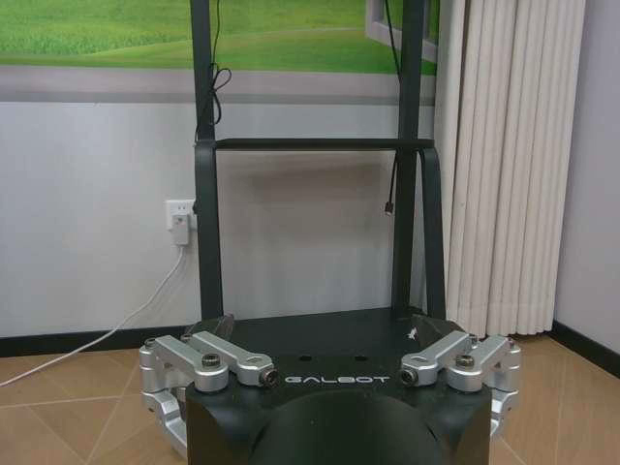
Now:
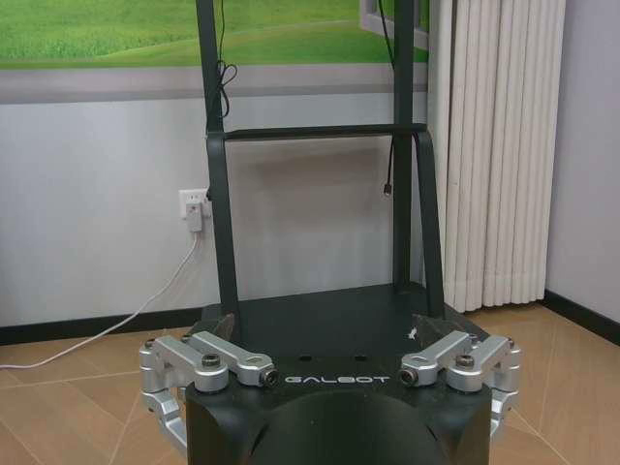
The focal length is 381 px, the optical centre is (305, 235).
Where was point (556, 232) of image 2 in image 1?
[567, 260]
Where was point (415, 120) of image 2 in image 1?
[420, 135]
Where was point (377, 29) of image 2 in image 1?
[383, 38]
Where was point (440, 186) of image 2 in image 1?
[445, 206]
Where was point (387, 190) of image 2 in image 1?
[388, 208]
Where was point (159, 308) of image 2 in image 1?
[139, 325]
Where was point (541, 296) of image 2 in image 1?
[548, 328]
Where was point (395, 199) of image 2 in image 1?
[397, 218]
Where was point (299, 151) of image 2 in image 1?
[296, 163]
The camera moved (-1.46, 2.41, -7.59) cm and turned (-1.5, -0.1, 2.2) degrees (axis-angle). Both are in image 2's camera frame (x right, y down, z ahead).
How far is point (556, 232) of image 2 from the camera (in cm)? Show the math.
Same point in image 1: (567, 260)
Lens distortion: small
Corrected for the turn = (567, 260) rotated by (1.5, 0.1, -2.2) degrees = (568, 240)
Disparity in x = 568 − 556 = 12 px
Pixels from centre = 568 − 305 = 263 px
Depth = (focal length × move right − pixels from centre × move ahead) / disparity = (381 × (-1.46) − 263 × (-7.59)) / 12 = (-556.26 − (-1996.17)) / 12 = 1439.91 / 12 = 120.0 cm
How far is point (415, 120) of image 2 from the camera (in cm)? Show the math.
Same point in image 1: (420, 135)
Lens distortion: small
Corrected for the turn = (420, 135) rotated by (1.5, 0.1, -2.2) degrees = (417, 120)
Disparity in x = 417 − 415 = 2 px, too small to triangulate
Depth ≈ 118.5 cm
